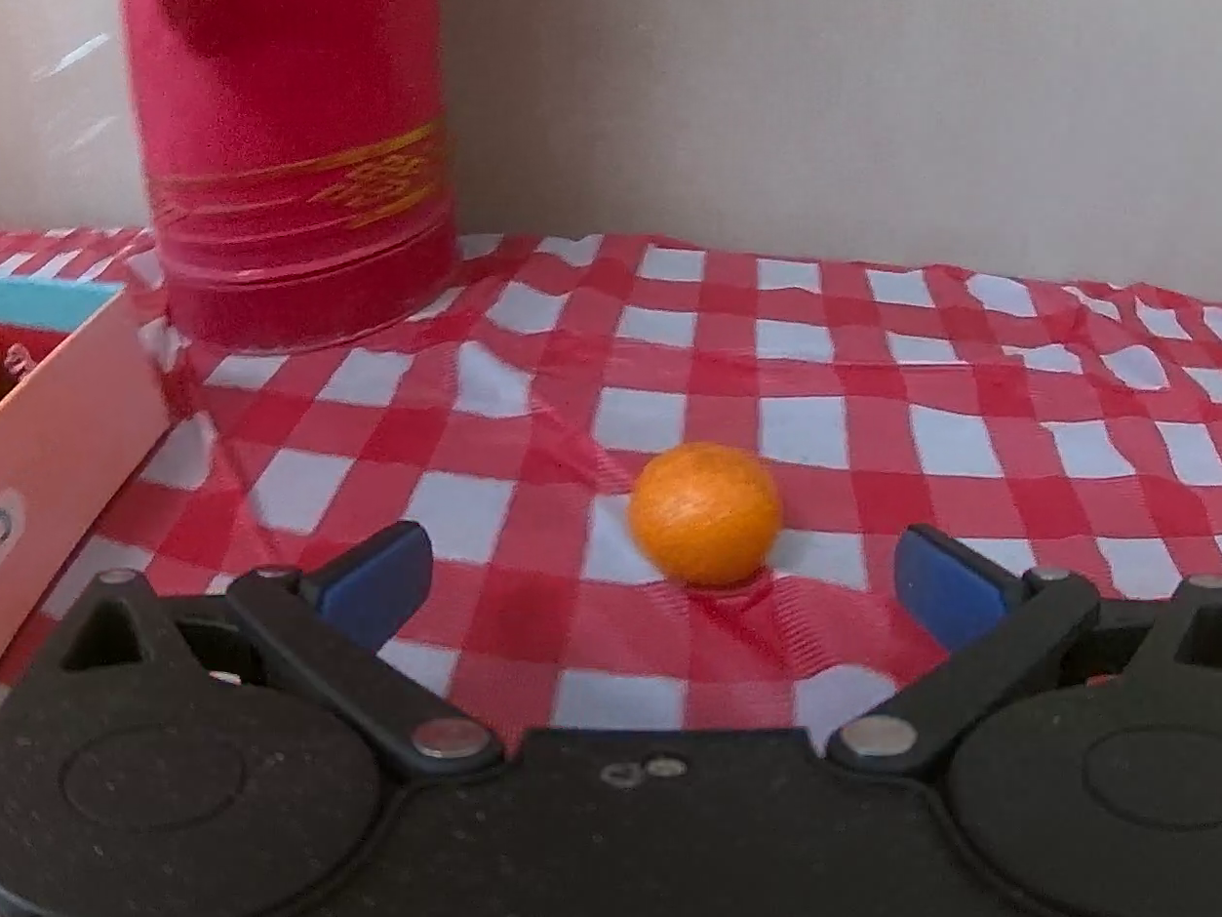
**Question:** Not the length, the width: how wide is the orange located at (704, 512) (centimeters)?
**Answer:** approx. 3.7 cm

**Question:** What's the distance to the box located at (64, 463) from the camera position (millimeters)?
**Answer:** approx. 162 mm

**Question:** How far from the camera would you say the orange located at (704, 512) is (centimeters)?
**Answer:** approx. 17.0 cm

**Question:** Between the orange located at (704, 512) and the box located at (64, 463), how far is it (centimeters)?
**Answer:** approx. 19.1 cm

